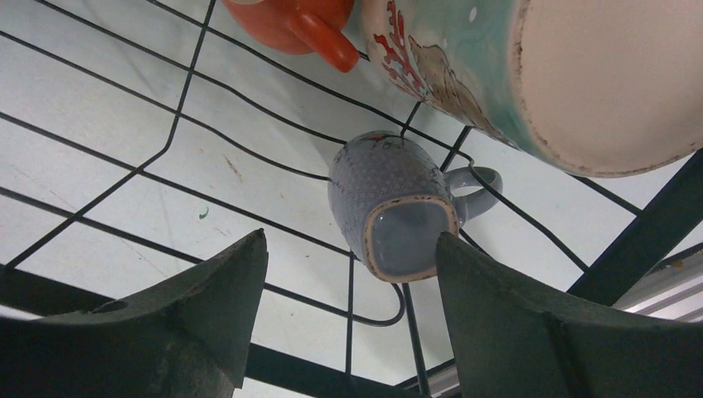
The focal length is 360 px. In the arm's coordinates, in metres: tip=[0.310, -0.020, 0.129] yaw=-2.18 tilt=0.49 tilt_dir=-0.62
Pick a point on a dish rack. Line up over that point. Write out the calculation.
Dish rack: pixel (40, 296)
Where the gripper would land: (350, 227)
Error right in the image ≈ -0.108 m
Error up in the image ≈ -0.006 m
Image right, in the arm's axes = (cos(yaw), sin(yaw)) = (cos(-2.18), sin(-2.18)) = (-0.572, -0.820)
Image up, in the arm's axes = (-sin(yaw), cos(yaw)) = (0.820, -0.572)
Move = error right × image right + error up × image up = -0.108 × (-0.572, -0.820) + (-0.006) × (0.820, -0.572) = (0.057, 0.092) m
Target = tip + move = (0.310, -0.020) + (0.057, 0.092) = (0.367, 0.072) m
Distance to move = √(0.057² + 0.092²) = 0.108 m
Lined up before moving (within 0.02 m)? 0.108 ≥ 0.02, so no
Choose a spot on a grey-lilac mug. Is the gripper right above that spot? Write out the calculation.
Grey-lilac mug: pixel (394, 203)
Where the gripper would land: (350, 227)
Error right in the image ≈ 0.017 m
Error up in the image ≈ 0.013 m
Image right, in the arm's axes = (cos(yaw), sin(yaw)) = (cos(-2.18), sin(-2.18)) = (-0.572, -0.820)
Image up, in the arm's axes = (-sin(yaw), cos(yaw)) = (0.820, -0.572)
Move = error right × image right + error up × image up = 0.017 × (-0.572, -0.820) + 0.013 × (0.820, -0.572) = (0.001, -0.021) m
Target = tip + move = (0.310, -0.020) + (0.001, -0.021) = (0.311, -0.041) m
Distance to move = √(0.001² + (-0.021)²) = 0.021 m
Lined up (within 0.02 m)? 0.021 ≥ 0.02, so no
